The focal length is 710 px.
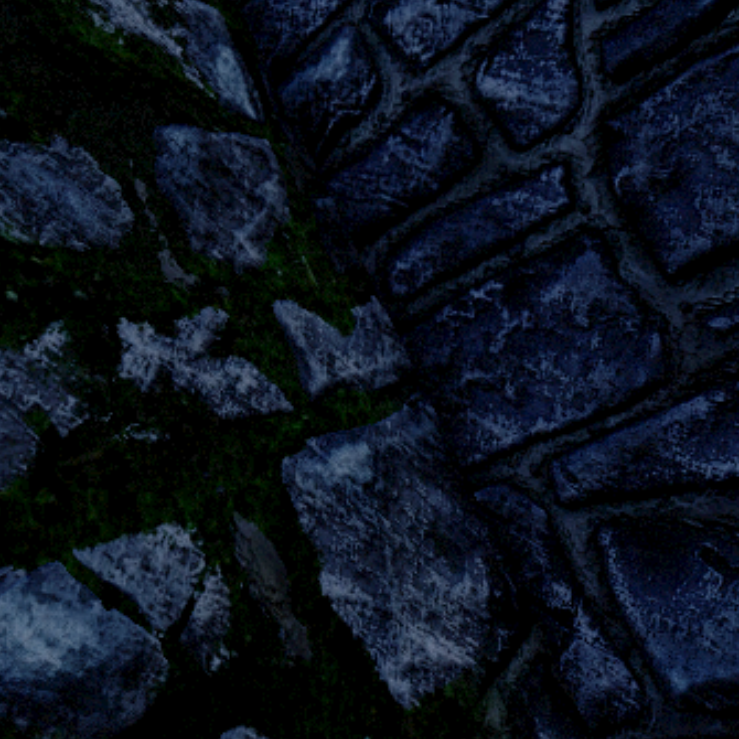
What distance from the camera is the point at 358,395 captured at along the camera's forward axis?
7.11 ft

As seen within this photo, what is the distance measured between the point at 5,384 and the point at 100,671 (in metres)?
0.53

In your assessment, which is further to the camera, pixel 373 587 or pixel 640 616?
pixel 640 616

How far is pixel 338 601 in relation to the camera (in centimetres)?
175

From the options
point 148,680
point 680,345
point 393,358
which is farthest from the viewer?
point 393,358

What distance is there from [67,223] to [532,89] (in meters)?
1.43

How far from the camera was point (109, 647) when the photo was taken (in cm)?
128

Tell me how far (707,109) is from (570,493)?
1.17 meters

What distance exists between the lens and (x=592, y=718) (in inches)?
91.4

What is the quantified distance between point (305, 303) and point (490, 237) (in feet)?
2.10

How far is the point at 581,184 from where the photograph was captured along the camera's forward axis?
2093 millimetres

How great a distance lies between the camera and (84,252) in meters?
1.58

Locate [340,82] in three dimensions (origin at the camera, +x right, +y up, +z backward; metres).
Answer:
(-0.11, 1.07, -2.49)

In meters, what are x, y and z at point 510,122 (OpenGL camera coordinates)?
(0.44, 0.79, -2.18)

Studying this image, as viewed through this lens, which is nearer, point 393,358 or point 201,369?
point 201,369

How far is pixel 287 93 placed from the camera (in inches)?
103

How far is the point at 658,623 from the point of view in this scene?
85.5 inches

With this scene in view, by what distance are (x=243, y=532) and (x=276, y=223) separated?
103cm

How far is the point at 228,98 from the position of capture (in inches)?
92.0

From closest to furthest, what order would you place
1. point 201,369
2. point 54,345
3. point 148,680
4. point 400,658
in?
point 148,680
point 54,345
point 201,369
point 400,658

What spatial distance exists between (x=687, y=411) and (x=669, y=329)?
0.23m

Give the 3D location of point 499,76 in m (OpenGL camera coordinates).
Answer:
(0.41, 0.94, -2.17)

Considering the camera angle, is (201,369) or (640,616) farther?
(640,616)
